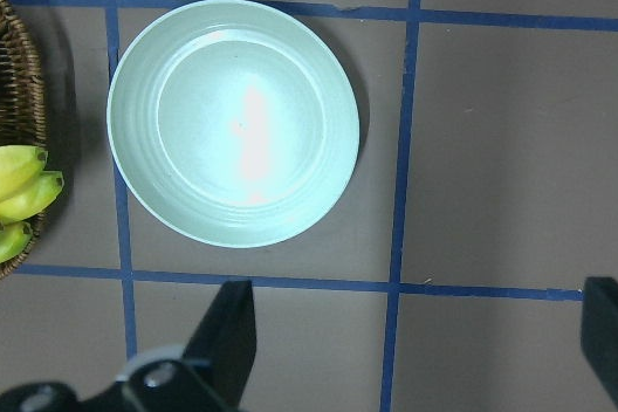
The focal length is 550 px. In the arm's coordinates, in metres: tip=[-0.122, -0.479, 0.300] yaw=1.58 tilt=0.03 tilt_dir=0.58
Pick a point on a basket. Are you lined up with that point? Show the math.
Basket: pixel (19, 80)
Going straight down, the gripper lands at: (394, 120)
Error right in the picture ≈ -0.297 m
Error up in the picture ≈ 0.040 m
Picture right, in the arm's axes = (cos(yaw), sin(yaw)) = (cos(1.58), sin(1.58)) = (-0.009, 1.000)
Picture up, in the arm's axes = (-sin(yaw), cos(yaw)) = (-1.000, -0.009)
Move = error right × picture right + error up × picture up = -0.297 × (-0.009, 1.000) + 0.040 × (-1.000, -0.009) = (-0.037, -0.297) m
New position = tip + move = (-0.122, -0.479) + (-0.037, -0.297) = (-0.159, -0.776) m
Length of the move = √((-0.037)² + (-0.297)²) = 0.299 m
Lined up (within 0.02 m)? 0.299 ≥ 0.02, so no
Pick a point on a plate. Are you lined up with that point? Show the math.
Plate: pixel (232, 112)
Going straight down, the gripper lands at: (394, 120)
Error right in the picture ≈ -0.131 m
Error up in the picture ≈ 0.010 m
Picture right, in the arm's axes = (cos(yaw), sin(yaw)) = (cos(1.58), sin(1.58)) = (-0.009, 1.000)
Picture up, in the arm's axes = (-sin(yaw), cos(yaw)) = (-1.000, -0.009)
Move = error right × picture right + error up × picture up = -0.131 × (-0.009, 1.000) + 0.010 × (-1.000, -0.009) = (-0.009, -0.131) m
New position = tip + move = (-0.122, -0.479) + (-0.009, -0.131) = (-0.131, -0.610) m
Length of the move = √((-0.009)² + (-0.131)²) = 0.131 m
Lined up (within 0.02 m)? 0.131 ≥ 0.02, so no
